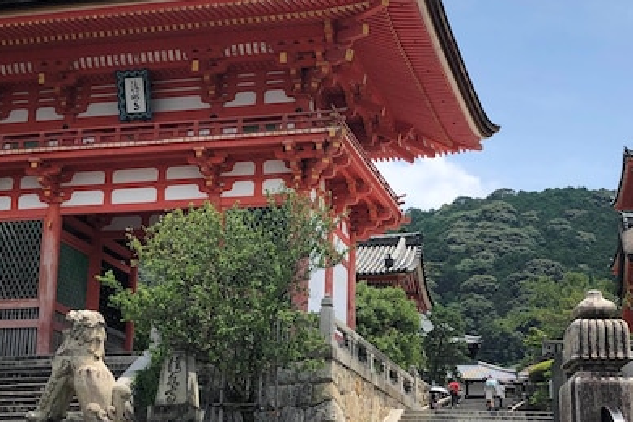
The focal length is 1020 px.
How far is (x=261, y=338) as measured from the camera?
61.9 ft

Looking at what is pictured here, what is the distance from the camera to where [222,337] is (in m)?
18.6

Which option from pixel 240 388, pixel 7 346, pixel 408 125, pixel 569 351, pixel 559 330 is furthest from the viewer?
pixel 559 330

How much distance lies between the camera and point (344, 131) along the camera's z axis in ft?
75.6

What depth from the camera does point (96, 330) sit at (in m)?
14.2

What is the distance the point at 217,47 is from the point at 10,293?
7.75 meters

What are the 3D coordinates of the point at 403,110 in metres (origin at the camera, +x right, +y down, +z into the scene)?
(2.59, -2.96, 29.86)

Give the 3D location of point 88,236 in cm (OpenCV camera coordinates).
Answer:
(-612, 70, 2787)

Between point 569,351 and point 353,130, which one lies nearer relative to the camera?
point 569,351

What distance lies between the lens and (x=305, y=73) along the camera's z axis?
968 inches

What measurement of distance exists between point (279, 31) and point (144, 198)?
520 cm

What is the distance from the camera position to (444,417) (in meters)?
22.6

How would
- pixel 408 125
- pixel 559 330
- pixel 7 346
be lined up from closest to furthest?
pixel 7 346 < pixel 408 125 < pixel 559 330

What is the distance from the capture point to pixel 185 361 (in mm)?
18839

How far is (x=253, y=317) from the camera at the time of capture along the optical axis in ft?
60.9

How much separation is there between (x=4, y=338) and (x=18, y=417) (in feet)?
16.0

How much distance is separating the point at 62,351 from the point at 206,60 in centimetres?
1232

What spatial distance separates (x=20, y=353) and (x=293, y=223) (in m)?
7.86

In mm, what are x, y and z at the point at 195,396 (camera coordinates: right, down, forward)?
(-2191, 3382, 18651)

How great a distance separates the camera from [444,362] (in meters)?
48.4

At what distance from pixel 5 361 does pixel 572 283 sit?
3166 cm

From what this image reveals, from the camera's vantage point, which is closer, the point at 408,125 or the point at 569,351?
the point at 569,351
